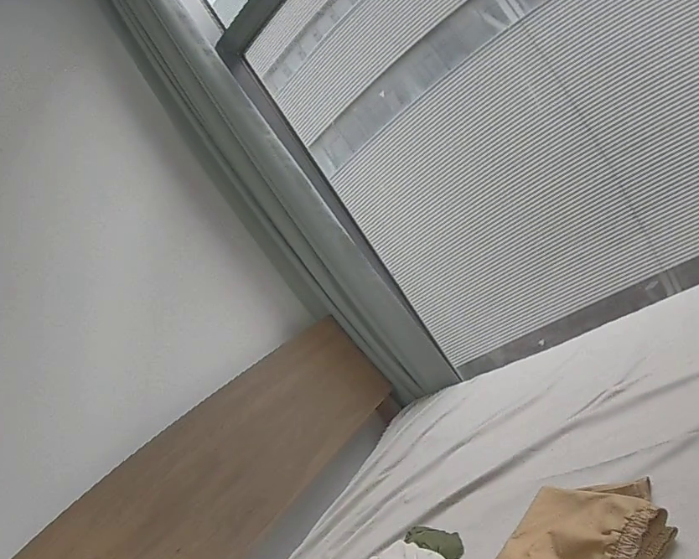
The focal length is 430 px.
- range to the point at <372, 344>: 1.65 m.
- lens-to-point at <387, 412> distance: 1.69 m.
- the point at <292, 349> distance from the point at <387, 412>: 0.47 m.
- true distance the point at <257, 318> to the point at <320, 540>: 0.83 m.
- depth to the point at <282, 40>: 1.70 m.
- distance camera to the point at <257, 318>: 1.62 m.
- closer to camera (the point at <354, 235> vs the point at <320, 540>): The point at <320, 540>.
